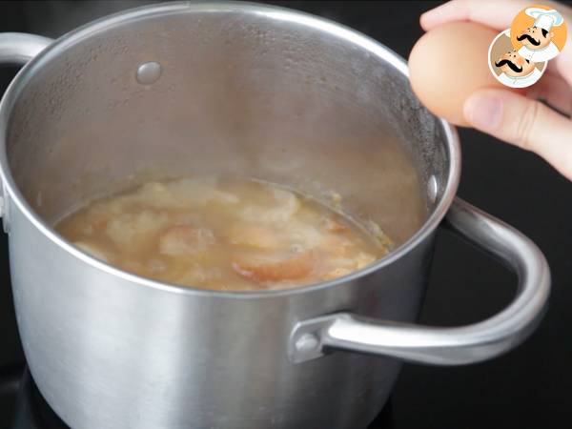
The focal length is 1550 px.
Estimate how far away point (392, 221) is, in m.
0.828
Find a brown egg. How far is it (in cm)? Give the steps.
Position in the image: (451, 68)
Edge pixels: (432, 112), (471, 23)
Span in the image = √((471 - 432)² + (112 - 23)²) = 97 px
Actual span ≈ 4.4 cm
Depth = focal length · actual span / span in the image = 1550 · 4.4 / 97 = 70.3 cm
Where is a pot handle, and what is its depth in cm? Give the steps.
Position in the image: (443, 337)
Edge pixels: (293, 360), (548, 269)
Span in the image = √((548 - 293)² + (360 - 269)²) = 271 px
Actual span ≈ 11.0 cm
Depth = focal length · actual span / span in the image = 1550 · 11.0 / 271 = 62.9 cm
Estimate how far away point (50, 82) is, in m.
0.741
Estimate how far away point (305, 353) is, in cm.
63.5
